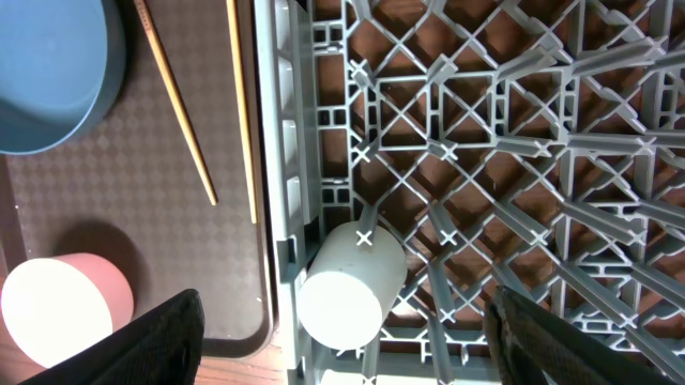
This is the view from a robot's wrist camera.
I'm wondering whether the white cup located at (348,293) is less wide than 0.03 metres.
nope
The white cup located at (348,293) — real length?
0.094 metres
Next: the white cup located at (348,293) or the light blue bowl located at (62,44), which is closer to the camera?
the white cup
